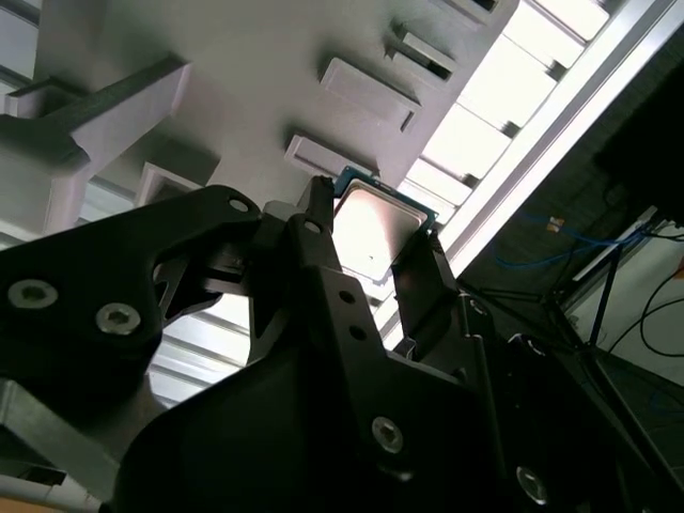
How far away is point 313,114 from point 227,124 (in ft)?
0.170

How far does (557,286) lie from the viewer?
1283 mm

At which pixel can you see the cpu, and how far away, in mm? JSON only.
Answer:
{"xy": [377, 227], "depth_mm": 150}

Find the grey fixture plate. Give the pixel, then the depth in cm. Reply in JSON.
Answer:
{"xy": [267, 64], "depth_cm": 23.2}

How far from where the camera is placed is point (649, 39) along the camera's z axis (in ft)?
0.771

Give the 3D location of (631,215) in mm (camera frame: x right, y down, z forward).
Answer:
(867, -116, 1250)

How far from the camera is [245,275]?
0.375ft

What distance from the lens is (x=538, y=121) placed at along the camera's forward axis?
0.260 metres

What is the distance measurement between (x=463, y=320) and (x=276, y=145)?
18.3cm

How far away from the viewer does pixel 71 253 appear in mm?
72

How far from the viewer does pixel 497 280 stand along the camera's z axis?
139.6 centimetres

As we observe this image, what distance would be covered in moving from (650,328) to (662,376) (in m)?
0.283

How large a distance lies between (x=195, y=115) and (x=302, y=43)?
76 millimetres

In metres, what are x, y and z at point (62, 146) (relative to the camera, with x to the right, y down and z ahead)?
(-0.083, -0.032, 0.125)

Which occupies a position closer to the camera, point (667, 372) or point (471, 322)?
point (471, 322)

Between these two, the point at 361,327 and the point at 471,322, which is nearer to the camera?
the point at 361,327

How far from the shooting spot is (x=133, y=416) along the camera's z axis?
64mm

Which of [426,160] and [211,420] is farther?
[426,160]

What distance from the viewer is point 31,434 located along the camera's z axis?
0.200 feet
